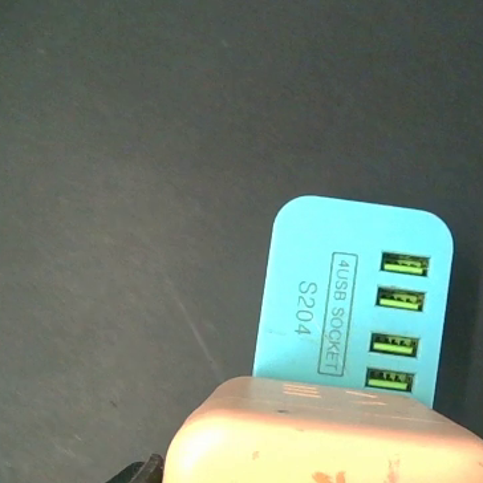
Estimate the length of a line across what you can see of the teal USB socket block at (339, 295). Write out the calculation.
True size: about 4.9 cm
Endpoints: (264, 285), (446, 311)
Size in the image = sqrt((446 - 264)^2 + (311 - 285)^2) = 184 px
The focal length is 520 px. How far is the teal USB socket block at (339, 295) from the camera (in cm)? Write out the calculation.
Depth = focal length * true size / size in the image = 520 * 4.9 / 184 = 13.8 cm
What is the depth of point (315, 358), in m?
0.137
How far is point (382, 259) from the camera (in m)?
0.140
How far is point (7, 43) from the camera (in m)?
0.174
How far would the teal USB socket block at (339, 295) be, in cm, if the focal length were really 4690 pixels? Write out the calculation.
Depth = focal length * true size / size in the image = 4690 * 4.9 / 184 = 124.9 cm
